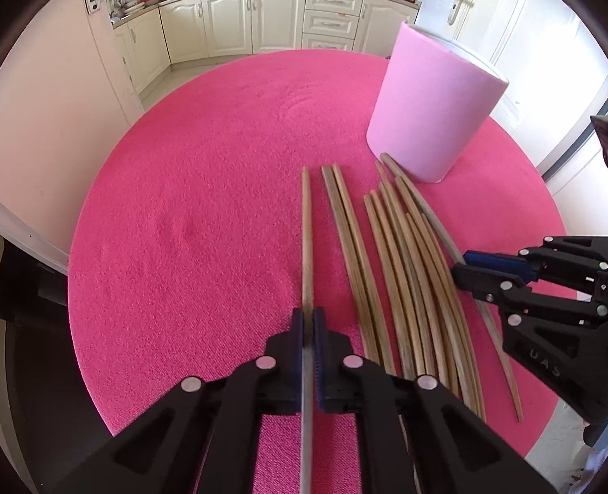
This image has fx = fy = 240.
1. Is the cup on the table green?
No, the cup is pink.
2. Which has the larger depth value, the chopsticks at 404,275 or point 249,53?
point 249,53
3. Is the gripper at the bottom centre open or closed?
It is closed around a thin stick.
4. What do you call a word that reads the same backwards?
A word that reads the same backwards is called a palindrome.
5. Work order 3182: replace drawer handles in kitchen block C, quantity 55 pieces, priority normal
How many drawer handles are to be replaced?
55 pieces
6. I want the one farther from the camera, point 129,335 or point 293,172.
point 293,172
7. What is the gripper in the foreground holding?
A thin wooden stick
